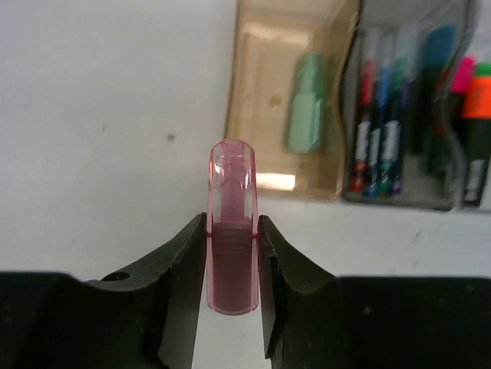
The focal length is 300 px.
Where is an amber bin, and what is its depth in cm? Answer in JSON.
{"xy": [277, 31], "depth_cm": 26.0}
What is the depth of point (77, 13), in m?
0.248
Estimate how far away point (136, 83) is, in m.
0.251
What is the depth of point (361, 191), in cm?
25.7
